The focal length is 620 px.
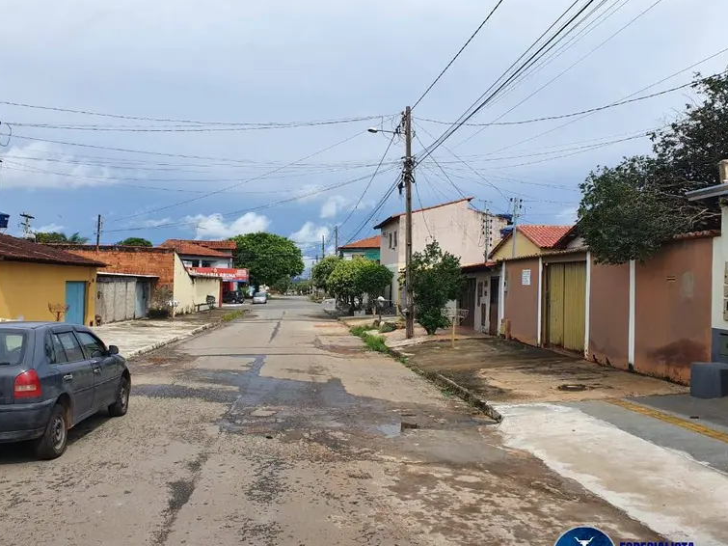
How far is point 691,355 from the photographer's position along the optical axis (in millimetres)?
10786

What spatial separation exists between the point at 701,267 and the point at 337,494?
26.7 ft

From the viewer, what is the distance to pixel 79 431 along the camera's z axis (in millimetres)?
7802

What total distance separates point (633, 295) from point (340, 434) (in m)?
7.65

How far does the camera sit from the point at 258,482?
18.9 feet

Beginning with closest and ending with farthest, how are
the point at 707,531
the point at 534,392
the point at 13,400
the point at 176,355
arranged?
the point at 707,531, the point at 13,400, the point at 534,392, the point at 176,355

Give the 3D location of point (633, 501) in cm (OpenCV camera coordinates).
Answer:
(239, 203, 553)

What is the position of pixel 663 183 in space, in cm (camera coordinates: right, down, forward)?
(644, -191, 1356)

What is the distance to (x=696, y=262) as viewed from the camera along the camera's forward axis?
424 inches

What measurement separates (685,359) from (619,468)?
5.33 m

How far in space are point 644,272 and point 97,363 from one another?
1007cm

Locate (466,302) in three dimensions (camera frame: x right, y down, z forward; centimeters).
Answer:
(466, 135, 2844)

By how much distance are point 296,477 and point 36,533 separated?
2317 millimetres

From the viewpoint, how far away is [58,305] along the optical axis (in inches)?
879

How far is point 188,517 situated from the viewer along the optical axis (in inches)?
188

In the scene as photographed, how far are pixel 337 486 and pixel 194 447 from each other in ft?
7.20

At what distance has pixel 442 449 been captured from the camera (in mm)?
7465

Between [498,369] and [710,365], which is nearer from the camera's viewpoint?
[710,365]

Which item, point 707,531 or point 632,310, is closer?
point 707,531

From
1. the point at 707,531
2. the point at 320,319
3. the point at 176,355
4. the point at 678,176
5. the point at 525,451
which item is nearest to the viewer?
the point at 707,531

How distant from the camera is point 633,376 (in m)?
12.2

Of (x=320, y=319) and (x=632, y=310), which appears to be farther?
(x=320, y=319)

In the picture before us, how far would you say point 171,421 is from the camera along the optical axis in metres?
8.59
